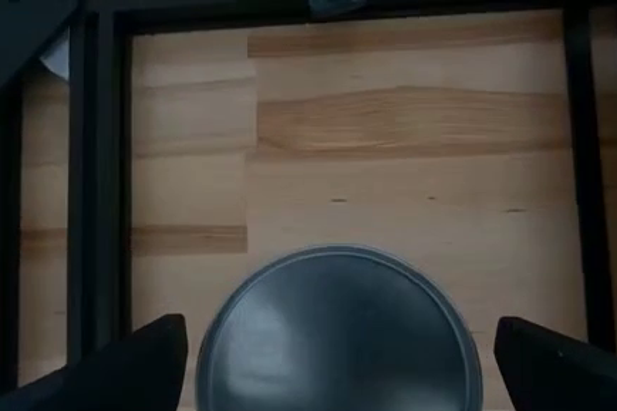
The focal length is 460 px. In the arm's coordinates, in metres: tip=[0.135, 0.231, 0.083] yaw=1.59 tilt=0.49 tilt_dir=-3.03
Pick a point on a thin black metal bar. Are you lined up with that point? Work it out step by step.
Thin black metal bar: pixel (577, 26)
Where the gripper would land: (342, 334)
Gap right in the picture ≈ 0.110 m
Gap up in the picture ≈ 0.139 m
Picture right, in the arm's axes = (cos(yaw), sin(yaw)) = (cos(1.59), sin(1.59)) = (-0.019, 1.000)
Picture up, in the arm's axes = (-sin(yaw), cos(yaw)) = (-1.000, -0.019)
Move = gap right · picture right + gap up · picture up = 0.110 · (-0.019, 1.000) + 0.139 · (-1.000, -0.019) = (-0.141, 0.107) m
Goal = tip + move = (0.135, 0.231) + (-0.141, 0.107) = (-0.006, 0.338) m
Distance to move = √((-0.141)² + 0.107²) = 0.177 m
Lined up (within 0.02 m)? 0.177 ≥ 0.02, so no
